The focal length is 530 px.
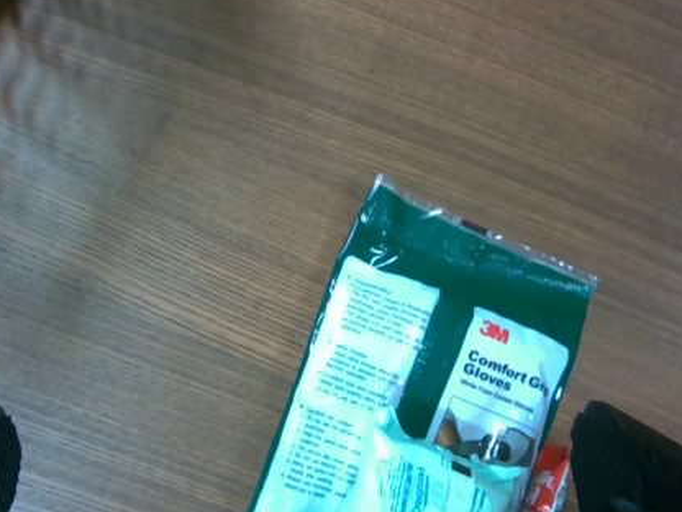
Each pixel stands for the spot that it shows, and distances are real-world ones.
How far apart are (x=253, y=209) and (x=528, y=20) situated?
204mm

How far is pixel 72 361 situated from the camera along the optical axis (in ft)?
0.835

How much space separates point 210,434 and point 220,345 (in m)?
0.044

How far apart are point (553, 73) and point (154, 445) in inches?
12.02

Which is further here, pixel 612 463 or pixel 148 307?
pixel 148 307

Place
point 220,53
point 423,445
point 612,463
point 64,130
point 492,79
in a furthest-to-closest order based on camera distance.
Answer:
point 492,79 → point 220,53 → point 64,130 → point 423,445 → point 612,463

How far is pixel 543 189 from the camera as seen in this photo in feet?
1.025

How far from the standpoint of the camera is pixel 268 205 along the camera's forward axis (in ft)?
0.929

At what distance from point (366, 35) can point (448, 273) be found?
14.6 cm

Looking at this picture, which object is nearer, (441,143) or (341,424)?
(341,424)

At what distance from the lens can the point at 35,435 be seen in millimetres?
246

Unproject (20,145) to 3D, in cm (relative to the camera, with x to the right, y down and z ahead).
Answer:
(-16.9, -5.8, 26.6)

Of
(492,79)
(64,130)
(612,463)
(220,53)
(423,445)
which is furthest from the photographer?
(492,79)

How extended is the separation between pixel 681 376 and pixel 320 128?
0.242 metres

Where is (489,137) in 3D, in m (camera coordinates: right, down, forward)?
(0.084, -0.068, 0.312)

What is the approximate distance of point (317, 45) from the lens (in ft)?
0.993

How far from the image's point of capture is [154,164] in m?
0.276

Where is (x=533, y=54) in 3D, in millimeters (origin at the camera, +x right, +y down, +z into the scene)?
(114, -120, 326)

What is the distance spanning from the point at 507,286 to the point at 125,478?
0.216 m

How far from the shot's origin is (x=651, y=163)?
32.7 centimetres

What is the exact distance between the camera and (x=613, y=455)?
0.080 m

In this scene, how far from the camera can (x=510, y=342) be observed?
0.280 meters

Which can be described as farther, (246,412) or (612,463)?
(246,412)
